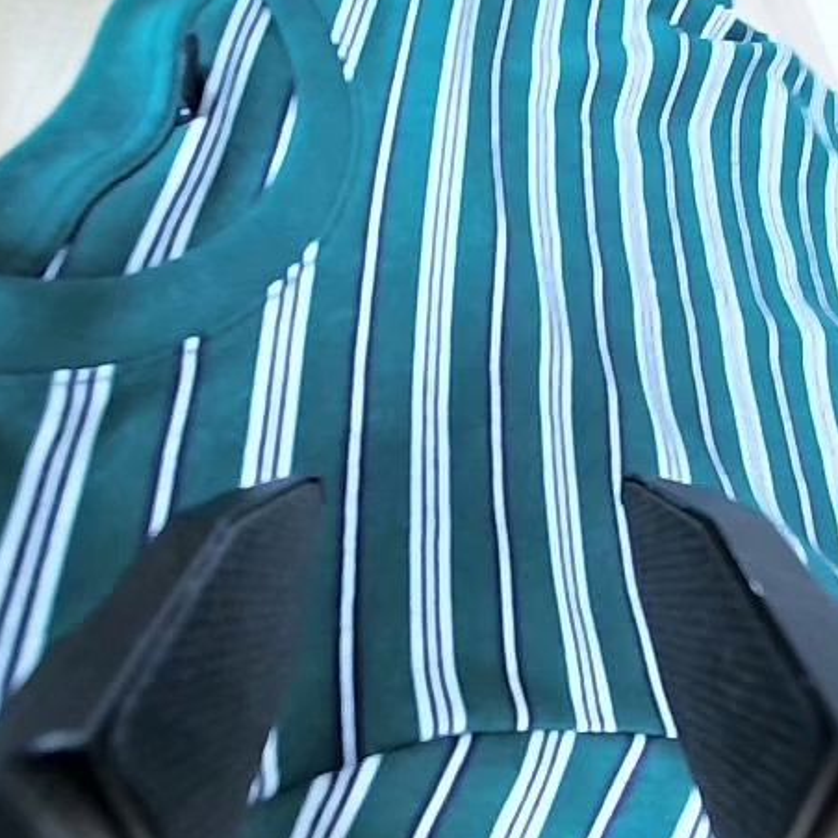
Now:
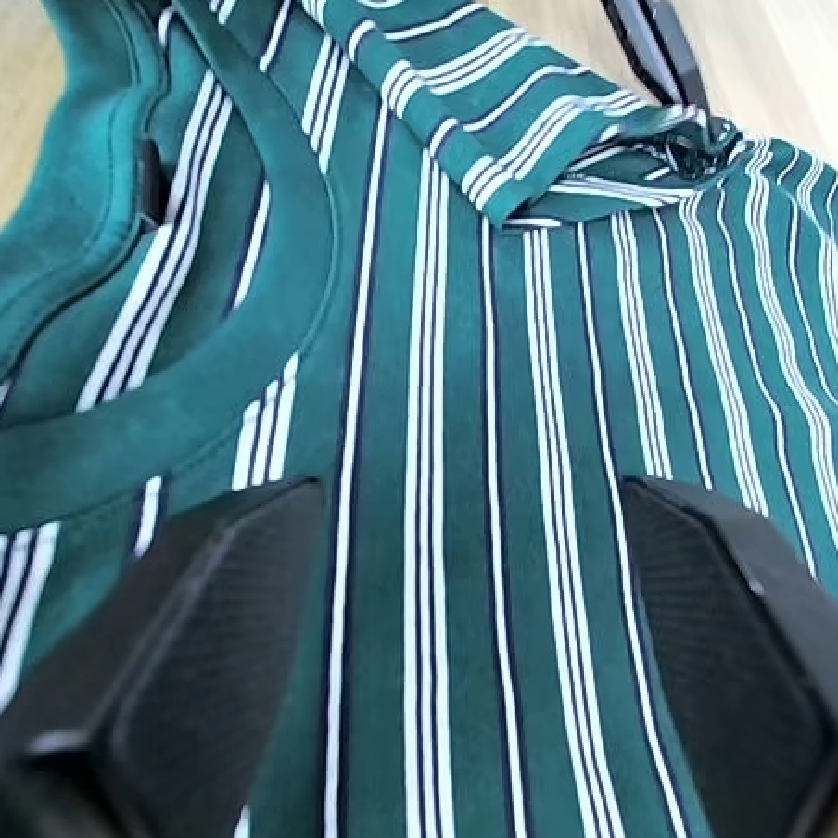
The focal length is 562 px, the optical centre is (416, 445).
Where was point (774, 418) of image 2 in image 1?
[769, 328]
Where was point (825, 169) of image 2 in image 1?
[829, 93]
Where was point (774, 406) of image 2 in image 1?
[770, 317]
